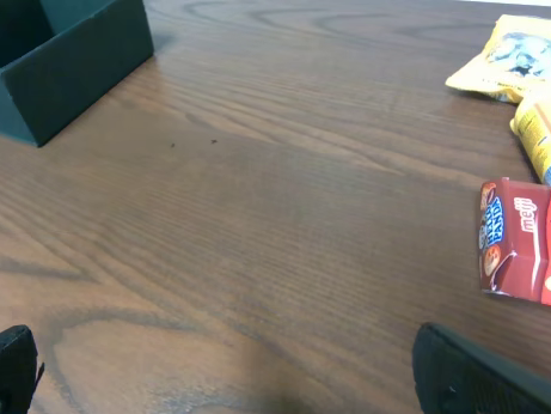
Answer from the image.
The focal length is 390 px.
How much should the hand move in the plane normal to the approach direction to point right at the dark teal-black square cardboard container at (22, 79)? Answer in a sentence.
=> Shift it 17.5 centimetres to the left and 3.8 centimetres up.
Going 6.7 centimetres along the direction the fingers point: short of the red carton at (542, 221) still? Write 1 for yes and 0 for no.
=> 1
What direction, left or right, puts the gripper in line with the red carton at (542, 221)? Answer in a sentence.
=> For the red carton at (542, 221), it's right.
